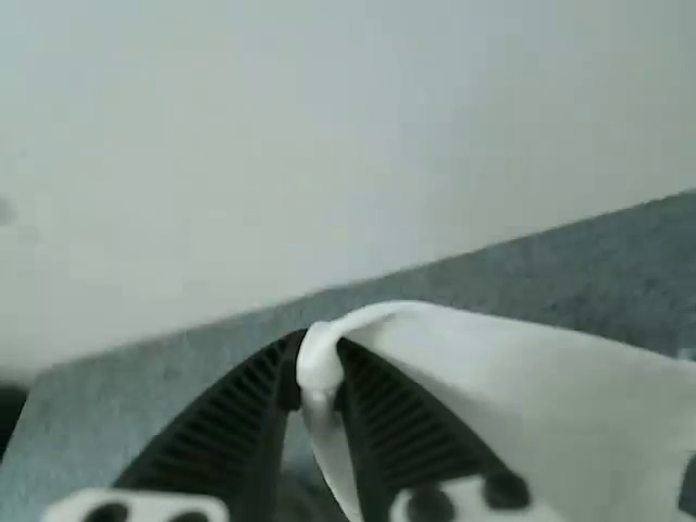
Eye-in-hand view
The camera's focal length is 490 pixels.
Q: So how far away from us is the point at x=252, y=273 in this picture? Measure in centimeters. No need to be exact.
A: 51
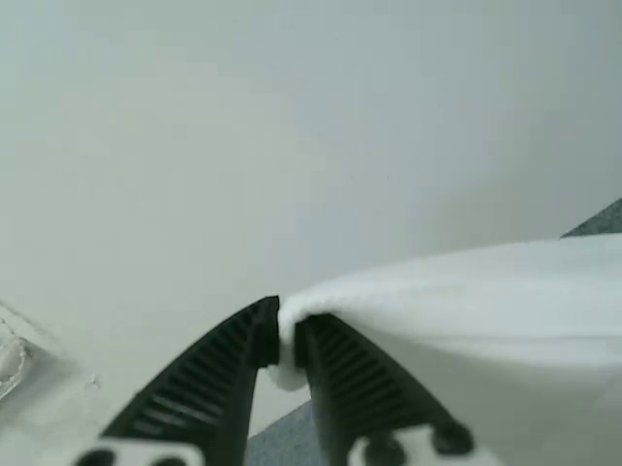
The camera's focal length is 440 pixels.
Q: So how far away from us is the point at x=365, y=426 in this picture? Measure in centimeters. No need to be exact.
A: 8
